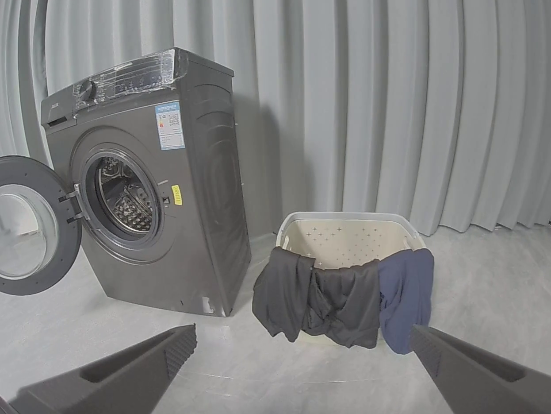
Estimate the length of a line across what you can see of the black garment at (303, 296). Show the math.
Physical span ≈ 31.2 cm
Edge pixels: (253, 290), (379, 307)
Apparent span = √((379 - 253)² + (307 - 290)²) = 127 px
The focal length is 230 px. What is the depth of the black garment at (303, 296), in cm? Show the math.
Distance = focal length × physical span / apparent span = 230 × 31.2 / 127 = 56.5 cm
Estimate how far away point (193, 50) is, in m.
0.849
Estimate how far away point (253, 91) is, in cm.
97.8
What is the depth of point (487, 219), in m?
1.173
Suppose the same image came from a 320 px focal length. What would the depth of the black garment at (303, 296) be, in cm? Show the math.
Distance = focal length × physical span / apparent span = 320 × 31.2 / 127 = 78.6 cm
